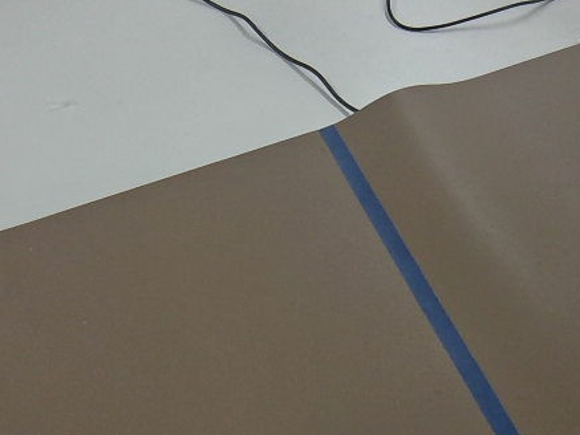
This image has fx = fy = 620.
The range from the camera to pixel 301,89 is 55 centimeters.
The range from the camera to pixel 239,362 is 30 centimeters.
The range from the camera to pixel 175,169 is 50 centimeters.
